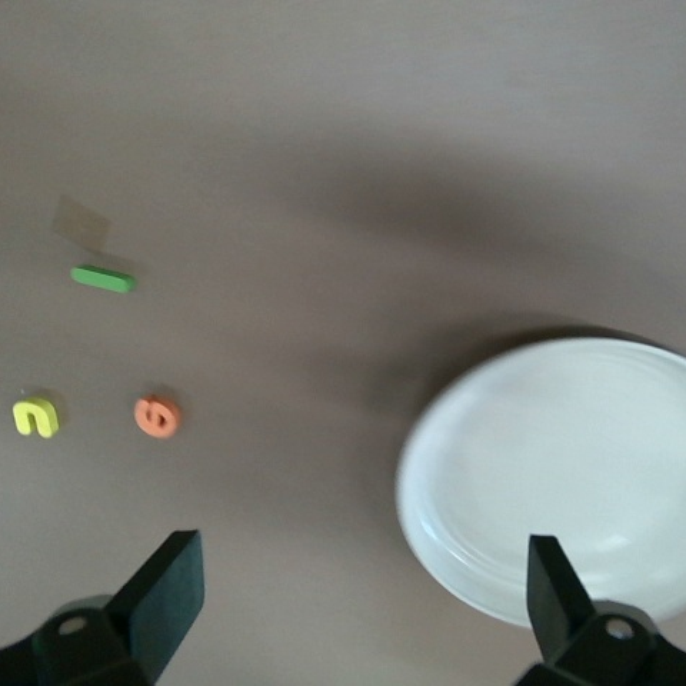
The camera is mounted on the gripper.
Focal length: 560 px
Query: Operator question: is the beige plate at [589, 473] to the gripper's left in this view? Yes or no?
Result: No
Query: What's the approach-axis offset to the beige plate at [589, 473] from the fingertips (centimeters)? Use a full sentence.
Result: Measured along the approach axis, the fingertips are short of the beige plate at [589, 473] by 15.5 cm.
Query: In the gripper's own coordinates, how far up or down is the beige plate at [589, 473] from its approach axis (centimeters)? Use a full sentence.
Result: The TCP, moving up or down in the gripper's frame to center on the beige plate at [589, 473], needs to go 3.4 cm down.
